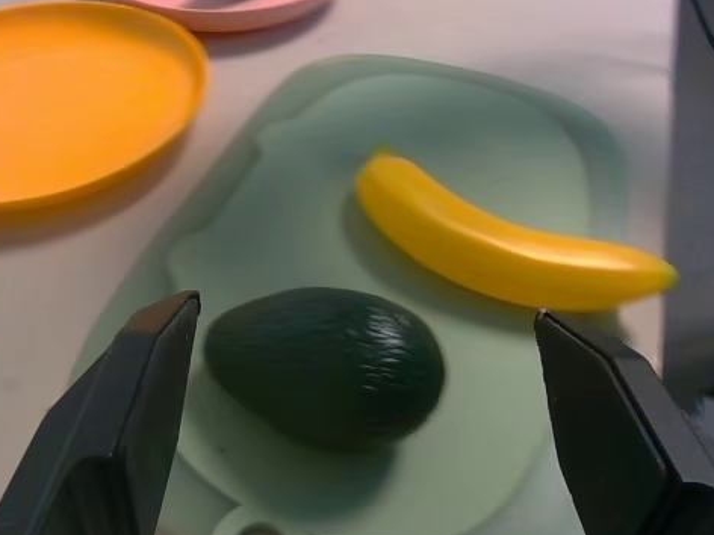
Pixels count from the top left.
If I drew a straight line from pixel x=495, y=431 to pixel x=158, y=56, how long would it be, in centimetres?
About 31.3 cm.

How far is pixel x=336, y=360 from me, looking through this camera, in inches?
I'd estimate 7.3 in.

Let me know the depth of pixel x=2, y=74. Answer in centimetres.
36.6 cm from the camera.

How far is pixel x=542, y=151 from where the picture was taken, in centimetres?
It's 35.4 cm away.

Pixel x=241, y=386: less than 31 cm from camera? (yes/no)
yes

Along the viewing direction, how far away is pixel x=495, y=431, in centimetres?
Estimated at 23.6 cm.

